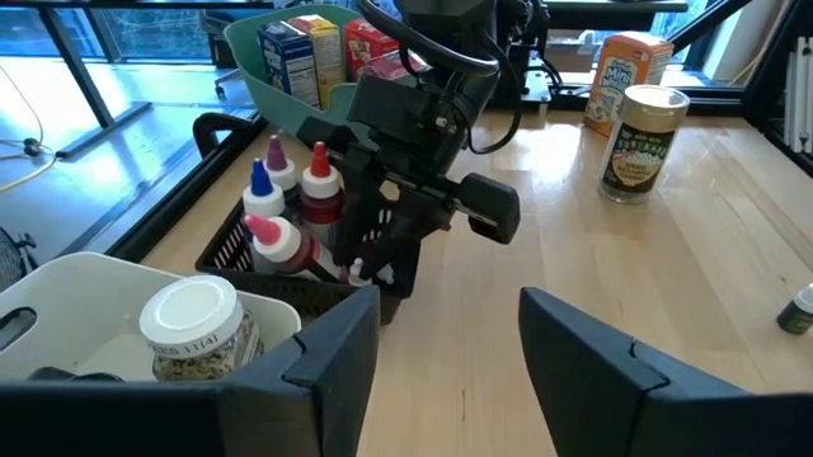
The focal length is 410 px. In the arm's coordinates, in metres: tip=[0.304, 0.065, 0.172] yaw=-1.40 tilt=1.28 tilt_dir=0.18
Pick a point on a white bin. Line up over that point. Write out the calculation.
White bin: pixel (88, 305)
Where the gripper would land: below the image
Offset right in the image ≈ -0.245 m
Offset up in the image ≈ 0.126 m
Image right, in the arm's axes = (cos(yaw), sin(yaw)) = (cos(-1.40), sin(-1.40)) = (0.170, -0.985)
Image up, in the arm's axes = (-sin(yaw), cos(yaw)) = (0.985, 0.170)
Move = offset right × image right + offset up × image up = -0.245 × (0.170, -0.985) + 0.126 × (0.985, 0.170) = (0.082, 0.263) m
Target = tip + move = (0.304, 0.065) + (0.082, 0.263) = (0.386, 0.328) m
Distance to move = √(0.082² + 0.263²) = 0.275 m
Lined up already (within 0.02 m)? 0.275 ≥ 0.02, so no
